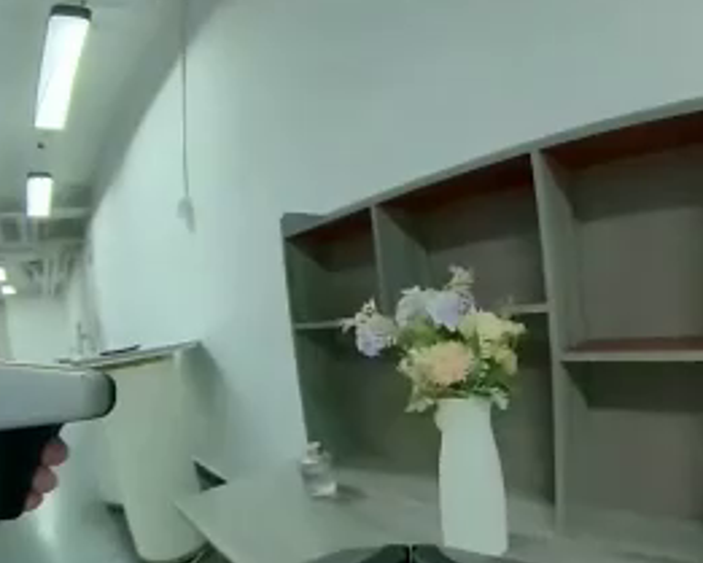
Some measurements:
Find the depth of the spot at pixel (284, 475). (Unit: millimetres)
869

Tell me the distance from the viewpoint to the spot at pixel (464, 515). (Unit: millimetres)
457

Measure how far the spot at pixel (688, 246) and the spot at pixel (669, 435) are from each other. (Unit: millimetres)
269

